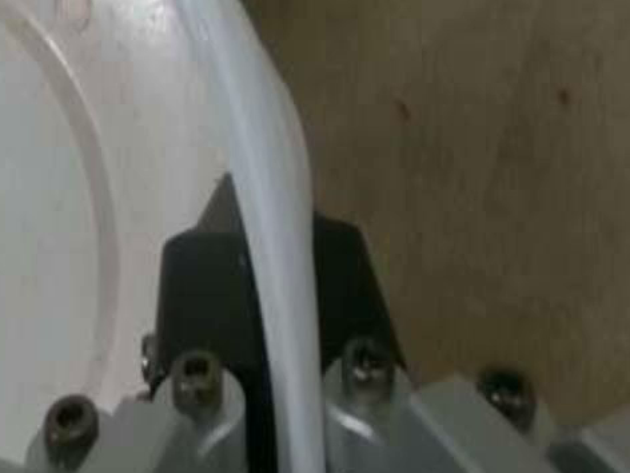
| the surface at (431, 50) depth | 707 mm |
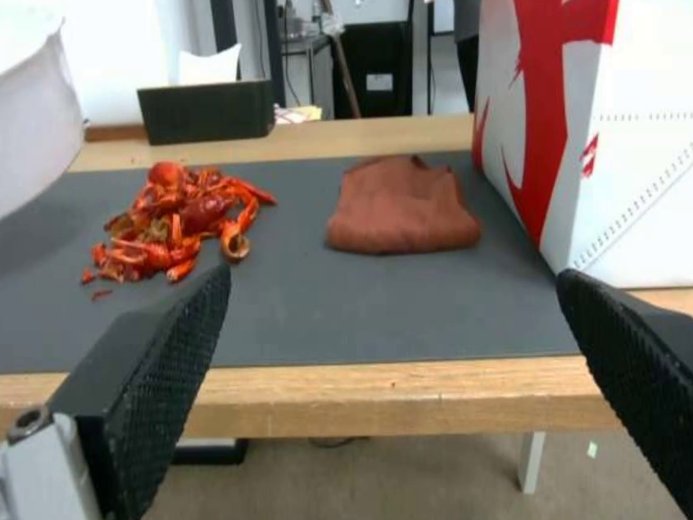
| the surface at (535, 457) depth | 1078 mm |
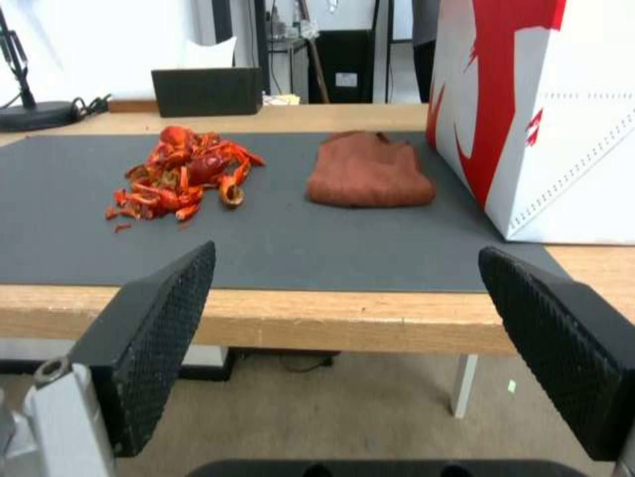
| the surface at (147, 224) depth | 382 mm |
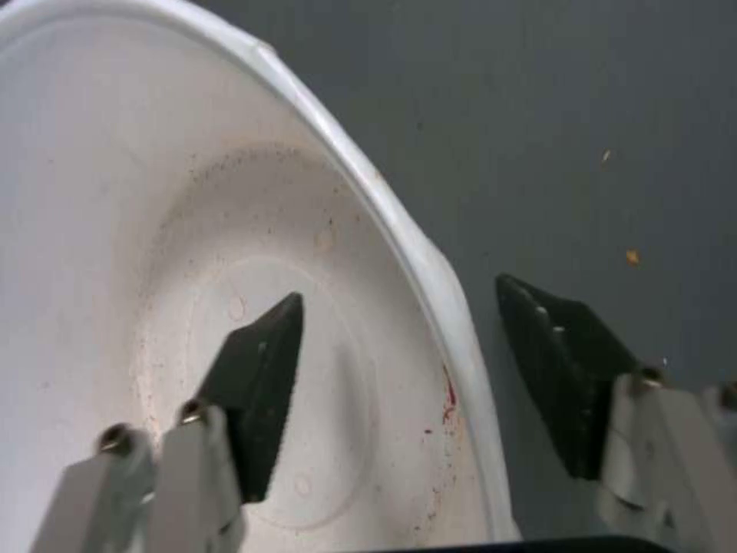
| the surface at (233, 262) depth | 187 mm |
